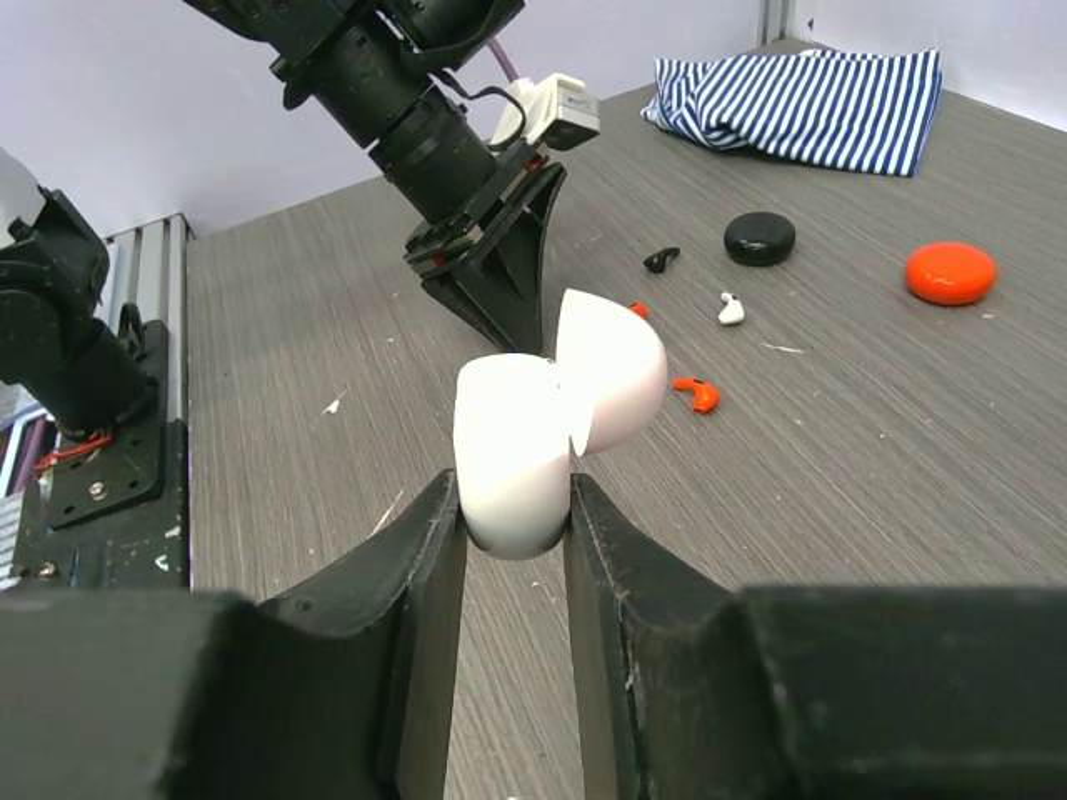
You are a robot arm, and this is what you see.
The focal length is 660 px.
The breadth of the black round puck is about 5 centimeters.
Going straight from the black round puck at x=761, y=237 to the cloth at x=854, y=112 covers 21 centimeters.
